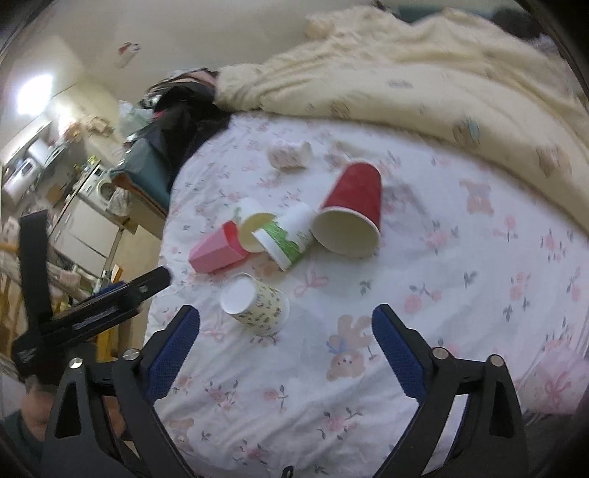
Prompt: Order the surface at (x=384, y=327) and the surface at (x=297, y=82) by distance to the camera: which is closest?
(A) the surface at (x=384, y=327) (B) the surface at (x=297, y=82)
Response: (A)

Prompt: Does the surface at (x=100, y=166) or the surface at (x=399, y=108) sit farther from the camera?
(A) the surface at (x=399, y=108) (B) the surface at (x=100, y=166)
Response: (B)

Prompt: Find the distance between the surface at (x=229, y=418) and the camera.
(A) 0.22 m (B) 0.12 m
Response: (A)

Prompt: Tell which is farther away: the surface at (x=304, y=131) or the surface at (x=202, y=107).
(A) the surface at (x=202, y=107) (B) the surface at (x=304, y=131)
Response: (A)

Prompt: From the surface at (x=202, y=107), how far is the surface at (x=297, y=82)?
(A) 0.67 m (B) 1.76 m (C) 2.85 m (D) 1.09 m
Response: (A)

